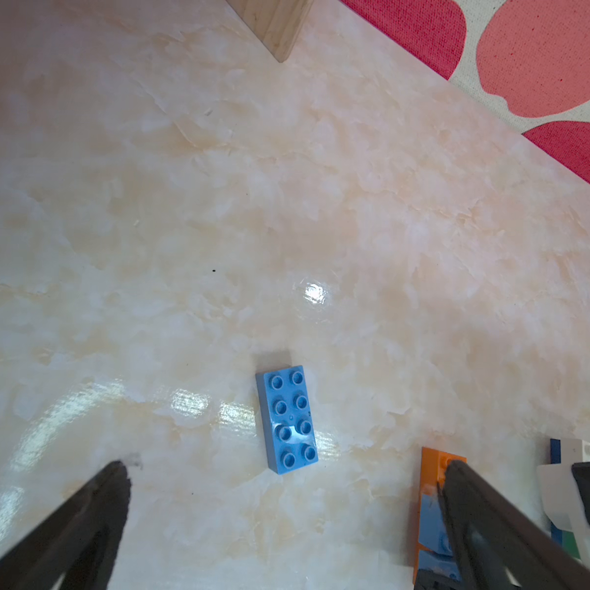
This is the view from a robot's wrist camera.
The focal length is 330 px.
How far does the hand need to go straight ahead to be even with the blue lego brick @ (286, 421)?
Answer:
Still 4.1 in.
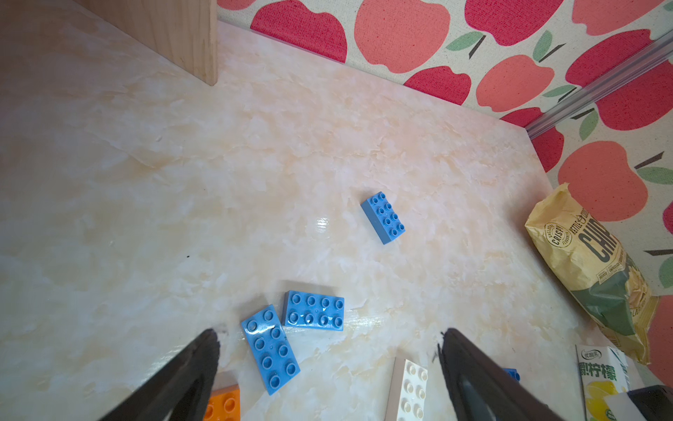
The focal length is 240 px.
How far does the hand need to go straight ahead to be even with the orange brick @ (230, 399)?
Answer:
Still 1.7 in.
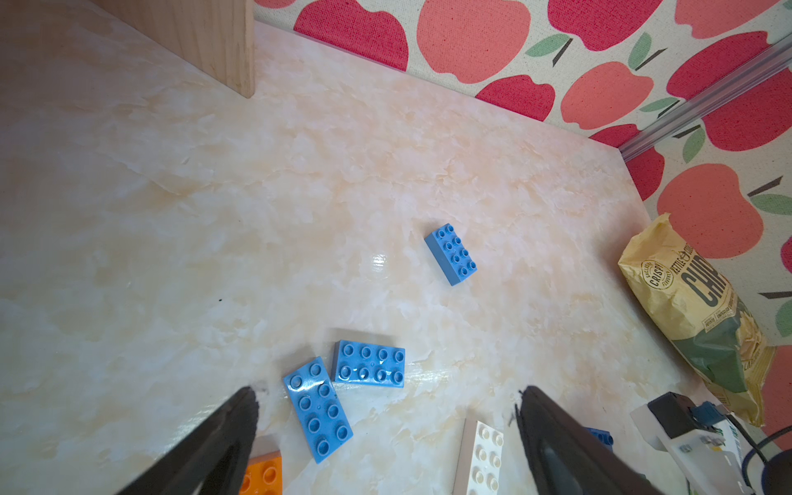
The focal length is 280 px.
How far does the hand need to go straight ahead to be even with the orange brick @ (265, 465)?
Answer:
Still 1.8 in.
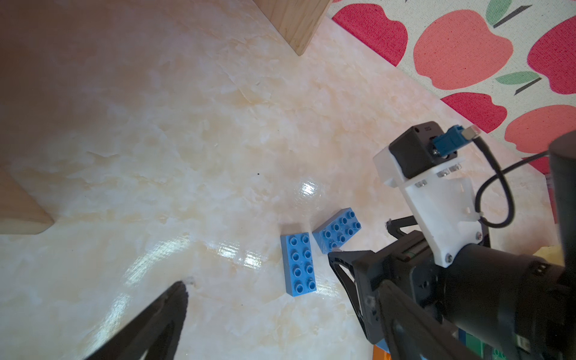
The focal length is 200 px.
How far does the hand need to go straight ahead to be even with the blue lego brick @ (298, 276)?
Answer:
Still 3.8 in.
